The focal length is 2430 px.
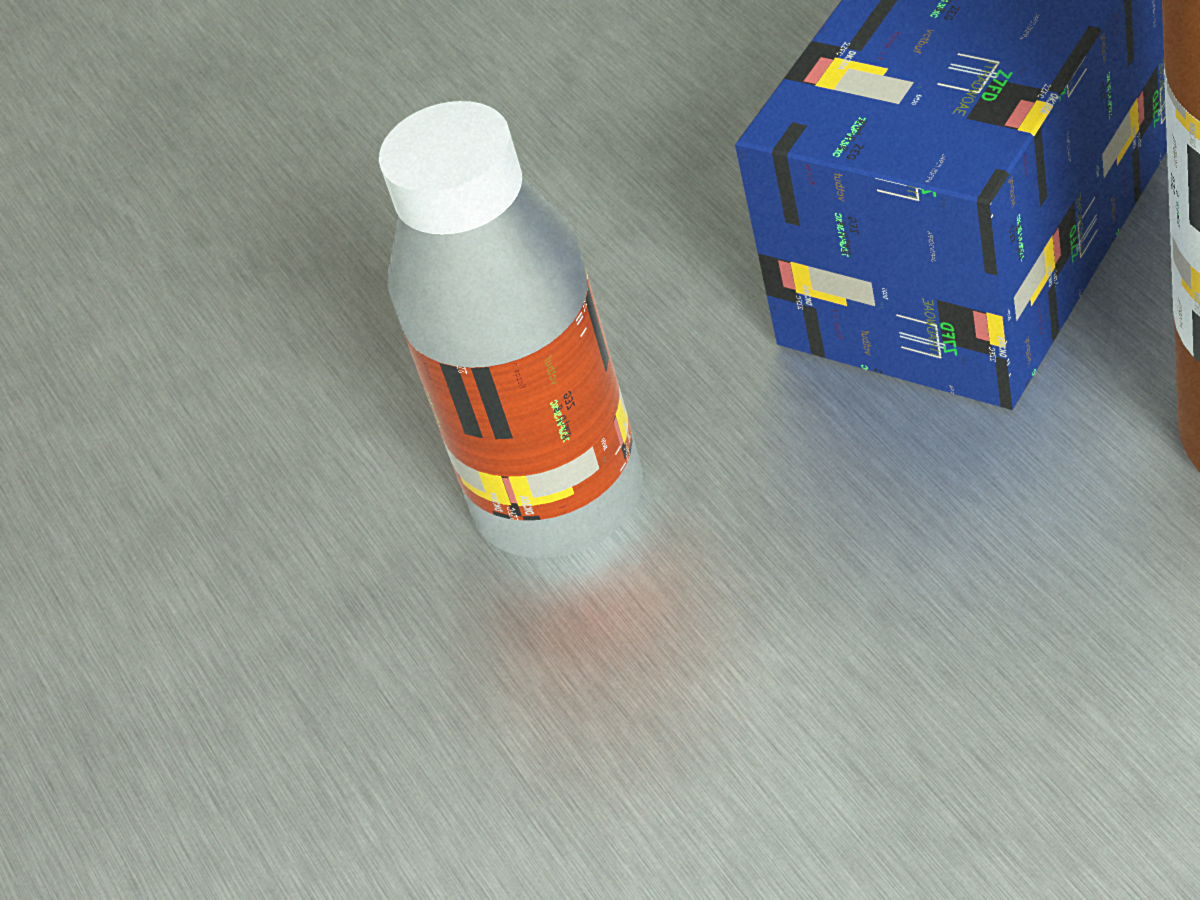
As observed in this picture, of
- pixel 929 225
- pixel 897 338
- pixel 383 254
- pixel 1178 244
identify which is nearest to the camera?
pixel 1178 244

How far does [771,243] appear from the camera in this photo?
2.023 feet

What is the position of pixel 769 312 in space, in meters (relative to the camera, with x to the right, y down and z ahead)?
(0.046, -0.037, 0.657)

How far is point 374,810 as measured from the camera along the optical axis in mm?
573

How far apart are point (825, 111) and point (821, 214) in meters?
0.03

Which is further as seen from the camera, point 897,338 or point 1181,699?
point 897,338

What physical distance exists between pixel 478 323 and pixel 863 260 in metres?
0.11

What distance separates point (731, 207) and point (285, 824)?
22.3cm

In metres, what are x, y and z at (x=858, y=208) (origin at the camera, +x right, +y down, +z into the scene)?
(0.063, -0.059, 0.589)

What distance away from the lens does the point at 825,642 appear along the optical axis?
0.58 m

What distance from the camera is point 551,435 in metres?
0.58

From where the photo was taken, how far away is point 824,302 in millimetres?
623

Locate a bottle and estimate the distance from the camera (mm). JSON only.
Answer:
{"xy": [506, 337], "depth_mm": 557}

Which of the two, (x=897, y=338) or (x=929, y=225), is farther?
(x=897, y=338)

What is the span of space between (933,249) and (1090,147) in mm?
58

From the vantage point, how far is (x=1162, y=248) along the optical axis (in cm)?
64.3

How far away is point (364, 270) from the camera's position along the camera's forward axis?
0.70m

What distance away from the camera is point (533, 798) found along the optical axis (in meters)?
0.57
